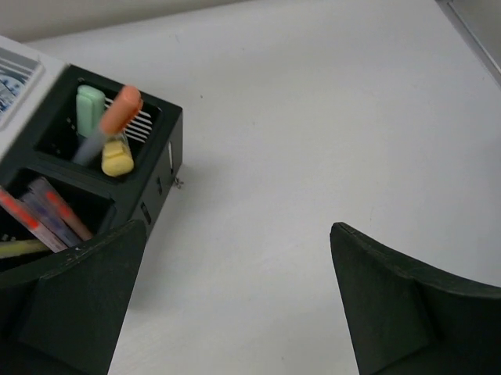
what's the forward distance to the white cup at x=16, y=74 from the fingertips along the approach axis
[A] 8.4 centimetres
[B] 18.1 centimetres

B

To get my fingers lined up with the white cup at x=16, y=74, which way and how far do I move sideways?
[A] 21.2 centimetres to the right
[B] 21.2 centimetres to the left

B

